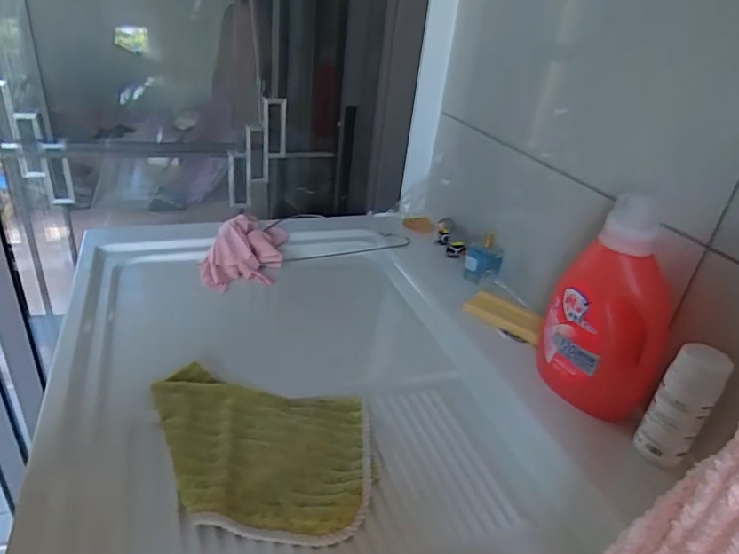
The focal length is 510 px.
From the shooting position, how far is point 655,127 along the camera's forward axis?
1597 mm

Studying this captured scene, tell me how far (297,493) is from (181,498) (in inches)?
4.09

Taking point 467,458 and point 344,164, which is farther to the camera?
point 344,164

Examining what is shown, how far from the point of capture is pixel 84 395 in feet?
3.349

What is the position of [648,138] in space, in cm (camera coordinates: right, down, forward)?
(88.7, -43.9, 160.9)

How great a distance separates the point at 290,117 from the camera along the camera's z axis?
1.310 m

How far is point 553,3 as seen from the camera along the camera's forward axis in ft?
3.579

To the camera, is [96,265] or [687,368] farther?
[96,265]

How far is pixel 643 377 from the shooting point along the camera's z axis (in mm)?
556

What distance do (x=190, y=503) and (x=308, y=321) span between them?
1.760 ft

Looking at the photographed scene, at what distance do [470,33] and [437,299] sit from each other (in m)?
0.600

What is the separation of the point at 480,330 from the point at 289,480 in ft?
1.141

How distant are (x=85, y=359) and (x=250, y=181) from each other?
48.4 centimetres

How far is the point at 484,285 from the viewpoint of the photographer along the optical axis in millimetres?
772

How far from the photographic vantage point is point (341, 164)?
1009 millimetres

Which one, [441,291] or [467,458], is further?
[441,291]

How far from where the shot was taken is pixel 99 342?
0.980 m

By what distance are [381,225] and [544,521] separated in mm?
603

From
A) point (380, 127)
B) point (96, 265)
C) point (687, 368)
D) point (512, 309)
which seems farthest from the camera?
point (380, 127)

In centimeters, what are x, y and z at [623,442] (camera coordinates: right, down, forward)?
(27.8, 18.1, 55.4)

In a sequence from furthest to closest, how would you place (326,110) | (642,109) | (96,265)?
(642,109) > (326,110) > (96,265)

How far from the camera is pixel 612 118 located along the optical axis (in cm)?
155.9

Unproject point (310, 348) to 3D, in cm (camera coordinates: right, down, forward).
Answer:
(-11.7, 14.1, 100.2)
